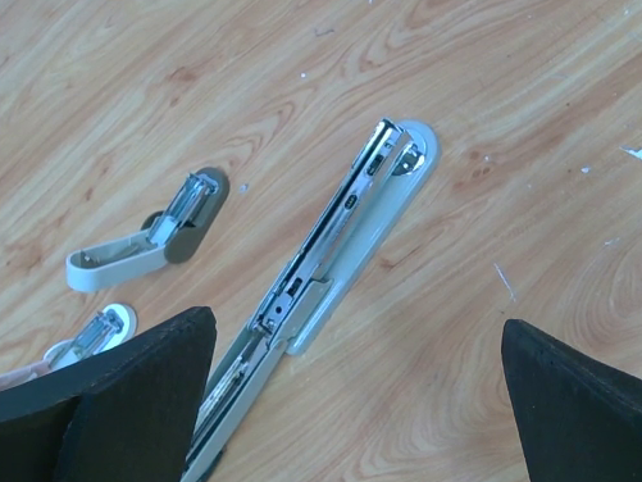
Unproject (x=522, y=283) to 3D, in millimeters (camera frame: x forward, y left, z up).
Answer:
(253, -105, -22)

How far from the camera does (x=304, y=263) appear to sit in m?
0.278

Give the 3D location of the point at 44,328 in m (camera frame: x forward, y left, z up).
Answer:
(0.382, 0.205, -0.065)

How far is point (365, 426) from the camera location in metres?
0.271

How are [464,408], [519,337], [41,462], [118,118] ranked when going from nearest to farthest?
[41,462] < [519,337] < [464,408] < [118,118]

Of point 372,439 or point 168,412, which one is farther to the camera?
point 372,439

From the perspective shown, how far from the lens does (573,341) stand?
9.37 inches

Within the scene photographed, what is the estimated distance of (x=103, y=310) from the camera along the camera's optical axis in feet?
1.150

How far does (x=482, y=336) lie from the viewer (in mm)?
256

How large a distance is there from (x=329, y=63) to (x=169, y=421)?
264mm

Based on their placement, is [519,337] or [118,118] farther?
[118,118]

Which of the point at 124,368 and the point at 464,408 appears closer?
the point at 124,368

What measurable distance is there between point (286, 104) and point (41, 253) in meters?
0.225

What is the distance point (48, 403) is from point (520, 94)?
26.9 cm

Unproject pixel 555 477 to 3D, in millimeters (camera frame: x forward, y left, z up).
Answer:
(100, -50, -50)

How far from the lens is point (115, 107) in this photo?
0.397 meters

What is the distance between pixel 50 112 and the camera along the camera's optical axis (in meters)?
0.425

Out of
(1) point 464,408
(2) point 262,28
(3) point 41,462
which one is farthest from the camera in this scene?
(2) point 262,28

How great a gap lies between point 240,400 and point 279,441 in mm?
34

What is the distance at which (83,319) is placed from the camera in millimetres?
368

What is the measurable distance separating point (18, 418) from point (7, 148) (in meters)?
0.440

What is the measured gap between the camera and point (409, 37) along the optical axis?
0.308 metres

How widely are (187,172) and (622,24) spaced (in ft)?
0.916
